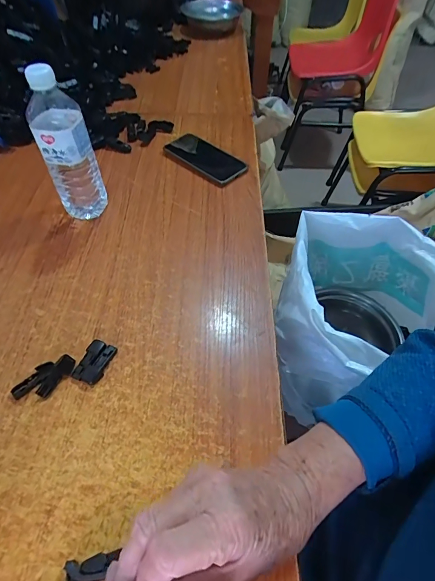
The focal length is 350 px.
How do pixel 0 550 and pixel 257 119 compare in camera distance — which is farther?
pixel 257 119

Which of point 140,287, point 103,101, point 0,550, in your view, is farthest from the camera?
point 103,101

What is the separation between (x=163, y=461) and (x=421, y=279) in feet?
1.616

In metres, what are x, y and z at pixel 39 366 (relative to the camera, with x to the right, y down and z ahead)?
(-0.206, 0.087, 0.409)

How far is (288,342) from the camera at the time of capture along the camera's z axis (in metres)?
0.508

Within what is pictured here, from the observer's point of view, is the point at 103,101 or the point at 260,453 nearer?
the point at 260,453

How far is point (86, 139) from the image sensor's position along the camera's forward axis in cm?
50.0

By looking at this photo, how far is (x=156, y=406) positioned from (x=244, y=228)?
305 mm

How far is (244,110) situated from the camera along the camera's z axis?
0.807 meters

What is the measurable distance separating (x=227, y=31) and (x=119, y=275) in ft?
3.287

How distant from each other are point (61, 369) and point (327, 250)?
484 millimetres

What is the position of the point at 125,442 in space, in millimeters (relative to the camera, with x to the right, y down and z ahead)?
(-95, 158, 367)

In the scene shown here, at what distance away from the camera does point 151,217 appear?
57.5 centimetres

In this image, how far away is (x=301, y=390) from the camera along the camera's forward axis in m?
0.538

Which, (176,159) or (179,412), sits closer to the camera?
(179,412)

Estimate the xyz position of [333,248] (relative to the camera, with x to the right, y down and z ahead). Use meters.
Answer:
(0.212, -0.077, 0.646)

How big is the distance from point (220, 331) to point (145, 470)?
0.586ft

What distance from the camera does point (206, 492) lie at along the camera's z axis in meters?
0.218

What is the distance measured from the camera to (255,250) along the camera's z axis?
53.0cm

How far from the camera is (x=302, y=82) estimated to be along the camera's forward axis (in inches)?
56.62

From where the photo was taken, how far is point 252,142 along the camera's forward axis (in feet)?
2.369

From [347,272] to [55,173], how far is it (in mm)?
529

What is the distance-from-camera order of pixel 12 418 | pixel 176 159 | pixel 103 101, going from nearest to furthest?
pixel 12 418
pixel 176 159
pixel 103 101
